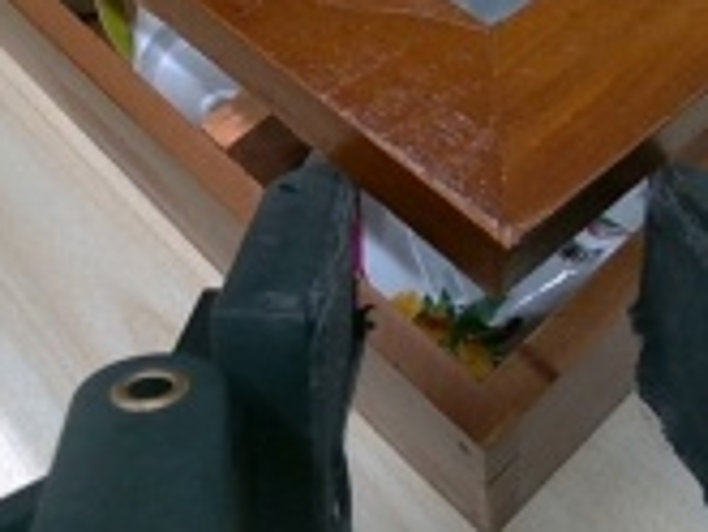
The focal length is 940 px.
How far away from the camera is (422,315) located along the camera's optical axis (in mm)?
144

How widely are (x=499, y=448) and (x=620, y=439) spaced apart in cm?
5.3

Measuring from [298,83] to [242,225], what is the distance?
32mm

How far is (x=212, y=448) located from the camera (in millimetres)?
64

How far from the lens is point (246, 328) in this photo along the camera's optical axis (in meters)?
0.07

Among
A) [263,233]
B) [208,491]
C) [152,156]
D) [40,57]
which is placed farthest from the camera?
[40,57]

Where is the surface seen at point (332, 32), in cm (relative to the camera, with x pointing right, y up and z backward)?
(-0.2, 2.7, -10.4)

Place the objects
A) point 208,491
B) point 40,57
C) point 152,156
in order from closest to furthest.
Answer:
point 208,491, point 152,156, point 40,57

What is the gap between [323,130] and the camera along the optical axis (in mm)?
98

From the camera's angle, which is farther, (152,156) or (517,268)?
(152,156)

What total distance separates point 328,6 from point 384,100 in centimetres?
2.0

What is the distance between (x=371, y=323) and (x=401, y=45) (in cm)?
3.4

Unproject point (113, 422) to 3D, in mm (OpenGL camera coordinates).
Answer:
(-16, -11, -67)

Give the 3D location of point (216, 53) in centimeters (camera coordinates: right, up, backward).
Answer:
(-1.7, 2.7, -11.7)

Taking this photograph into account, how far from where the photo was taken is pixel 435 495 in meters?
0.17

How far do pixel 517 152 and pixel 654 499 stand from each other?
0.317 feet

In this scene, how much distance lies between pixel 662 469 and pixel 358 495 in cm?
5.4

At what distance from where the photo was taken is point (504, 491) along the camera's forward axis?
0.474ft

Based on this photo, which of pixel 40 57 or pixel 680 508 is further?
pixel 40 57

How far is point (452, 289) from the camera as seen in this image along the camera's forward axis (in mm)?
142

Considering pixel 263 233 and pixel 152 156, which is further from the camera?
pixel 152 156

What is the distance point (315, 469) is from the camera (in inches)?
2.99

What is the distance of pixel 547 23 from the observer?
0.331 ft
